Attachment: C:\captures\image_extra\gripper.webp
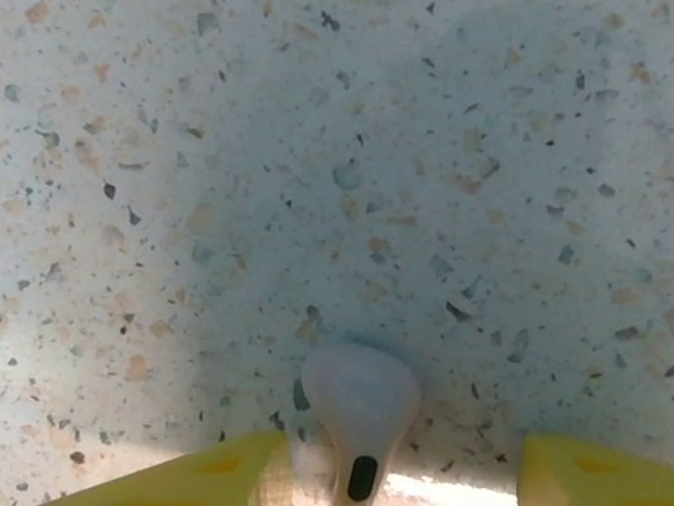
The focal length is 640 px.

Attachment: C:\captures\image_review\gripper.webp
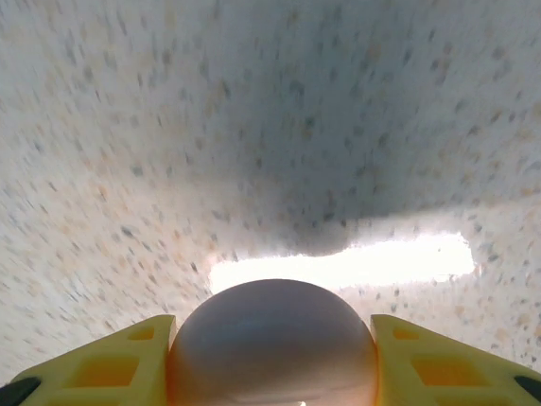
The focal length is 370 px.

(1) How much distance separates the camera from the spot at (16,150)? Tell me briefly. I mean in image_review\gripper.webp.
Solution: Roughly 13.9 centimetres from the viewpoint.
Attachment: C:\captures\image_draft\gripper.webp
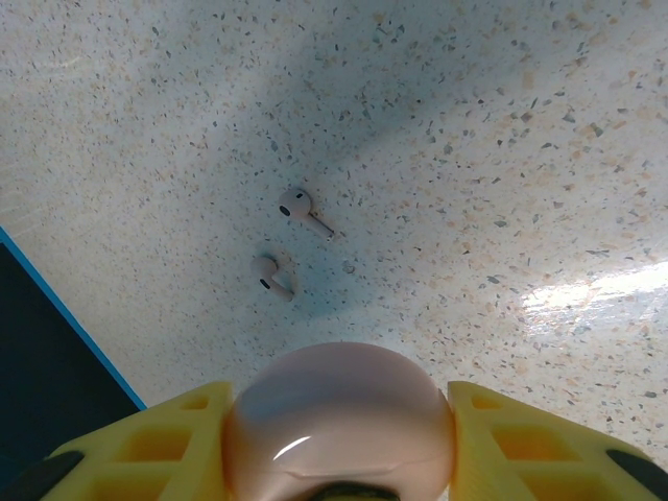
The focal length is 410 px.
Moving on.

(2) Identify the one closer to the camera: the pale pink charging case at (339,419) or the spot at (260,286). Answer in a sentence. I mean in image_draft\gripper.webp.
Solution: That would be the pale pink charging case at (339,419).
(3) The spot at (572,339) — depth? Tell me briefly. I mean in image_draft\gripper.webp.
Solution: 16.6 centimetres from the camera.
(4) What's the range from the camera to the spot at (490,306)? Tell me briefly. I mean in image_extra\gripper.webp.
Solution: Depth: 8.8 centimetres.
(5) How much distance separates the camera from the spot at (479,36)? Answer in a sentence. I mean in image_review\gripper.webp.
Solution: The spot at (479,36) sits about 9.5 centimetres away.
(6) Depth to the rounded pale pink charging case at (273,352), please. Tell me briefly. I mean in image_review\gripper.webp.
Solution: 7.4 centimetres or so.
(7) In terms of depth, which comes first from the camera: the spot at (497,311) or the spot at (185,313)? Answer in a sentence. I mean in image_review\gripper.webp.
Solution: That would be the spot at (497,311).
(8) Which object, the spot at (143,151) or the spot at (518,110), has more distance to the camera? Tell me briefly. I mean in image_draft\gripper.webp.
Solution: The spot at (143,151), I'd say.
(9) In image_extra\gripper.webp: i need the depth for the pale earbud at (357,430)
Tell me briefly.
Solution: 8.6 centimetres from the camera.
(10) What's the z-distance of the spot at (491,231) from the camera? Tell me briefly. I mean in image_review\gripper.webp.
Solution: Around 11.4 centimetres.
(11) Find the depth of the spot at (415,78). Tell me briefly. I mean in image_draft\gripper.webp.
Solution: Maybe 14.7 centimetres.
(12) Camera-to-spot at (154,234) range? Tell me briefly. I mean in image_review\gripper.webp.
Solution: 14.0 centimetres, roughly.
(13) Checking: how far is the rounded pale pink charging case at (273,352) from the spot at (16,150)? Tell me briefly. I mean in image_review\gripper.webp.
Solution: Best guess: 12.7 centimetres.
